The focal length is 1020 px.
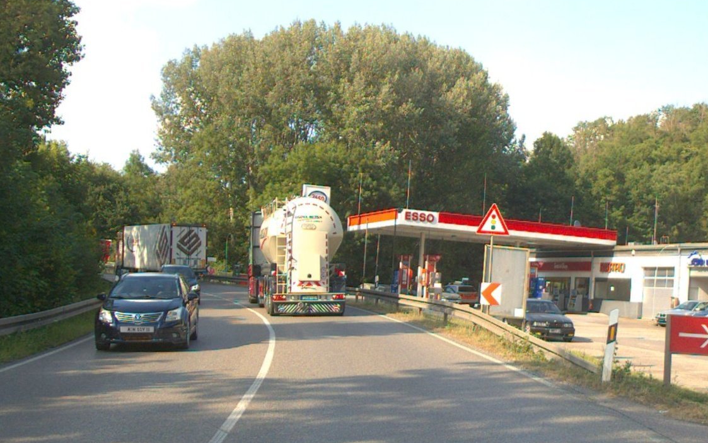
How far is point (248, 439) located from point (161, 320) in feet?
37.7

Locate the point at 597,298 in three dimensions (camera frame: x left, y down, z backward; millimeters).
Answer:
(-16423, 4910, -67502)

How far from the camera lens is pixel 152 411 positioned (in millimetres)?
11432

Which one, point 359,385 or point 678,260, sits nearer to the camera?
point 359,385

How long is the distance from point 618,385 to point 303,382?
4.41 metres

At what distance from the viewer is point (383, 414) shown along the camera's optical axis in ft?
36.4

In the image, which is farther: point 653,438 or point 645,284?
point 645,284

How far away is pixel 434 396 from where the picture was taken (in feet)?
41.7

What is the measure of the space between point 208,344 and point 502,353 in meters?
6.64

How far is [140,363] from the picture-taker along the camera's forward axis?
685 inches

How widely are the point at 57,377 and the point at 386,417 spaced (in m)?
6.65

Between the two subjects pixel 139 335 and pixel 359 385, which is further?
pixel 139 335

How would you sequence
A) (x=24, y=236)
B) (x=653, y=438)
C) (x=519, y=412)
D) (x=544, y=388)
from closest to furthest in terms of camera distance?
(x=653, y=438) < (x=519, y=412) < (x=544, y=388) < (x=24, y=236)

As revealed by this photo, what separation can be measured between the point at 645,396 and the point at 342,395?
154 inches

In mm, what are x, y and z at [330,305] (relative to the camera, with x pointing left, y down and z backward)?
(757, 2628, -33403)

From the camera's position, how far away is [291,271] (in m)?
33.2

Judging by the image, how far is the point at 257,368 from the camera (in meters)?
16.5

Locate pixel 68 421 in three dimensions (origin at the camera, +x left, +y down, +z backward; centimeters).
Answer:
(298, 200, -1082)

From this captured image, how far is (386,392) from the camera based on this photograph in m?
13.1

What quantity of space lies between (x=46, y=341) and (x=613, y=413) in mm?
13736

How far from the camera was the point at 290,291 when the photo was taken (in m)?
32.8

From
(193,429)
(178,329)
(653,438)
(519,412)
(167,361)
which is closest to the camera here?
(653,438)

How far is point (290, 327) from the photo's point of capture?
27.4 meters
